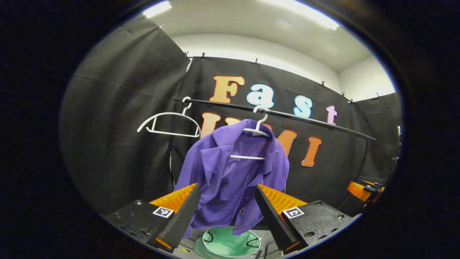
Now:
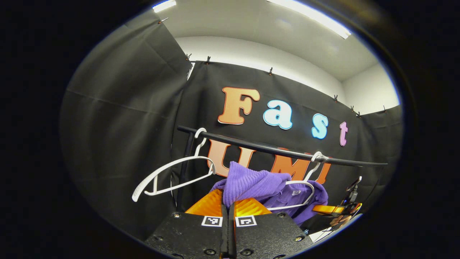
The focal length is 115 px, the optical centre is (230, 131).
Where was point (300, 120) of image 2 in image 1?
[281, 101]
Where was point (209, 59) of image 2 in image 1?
[204, 55]
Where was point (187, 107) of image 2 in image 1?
[185, 93]
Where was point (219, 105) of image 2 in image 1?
[210, 90]
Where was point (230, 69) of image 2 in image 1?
[221, 61]
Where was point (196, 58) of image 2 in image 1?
[193, 54]
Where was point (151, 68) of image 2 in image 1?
[157, 64]
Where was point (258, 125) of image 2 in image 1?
[242, 104]
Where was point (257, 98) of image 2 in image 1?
[242, 83]
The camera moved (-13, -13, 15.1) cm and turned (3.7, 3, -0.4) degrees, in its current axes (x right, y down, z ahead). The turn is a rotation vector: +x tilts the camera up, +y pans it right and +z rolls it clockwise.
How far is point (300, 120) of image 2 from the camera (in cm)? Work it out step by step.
In image 1: (281, 101)
Lens distortion: too large to triangulate
Depth ≈ 71.9 cm
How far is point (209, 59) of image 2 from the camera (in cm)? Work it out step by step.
In image 1: (204, 55)
Lens distortion: too large to triangulate
Depth ≈ 82.4 cm
